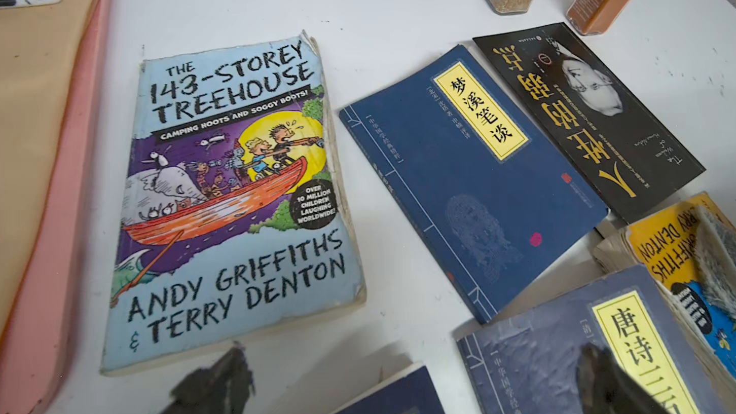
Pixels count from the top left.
<question>Hit the dark blue book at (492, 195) sideways toward the nearest side edge of the frame. Which way is that, right or left? Answer in JSON.</question>
<answer>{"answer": "right"}</answer>
<question>Which side of the image, left or right, is nearer to the dark blue book? Answer in JSON.</question>
<answer>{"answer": "right"}</answer>
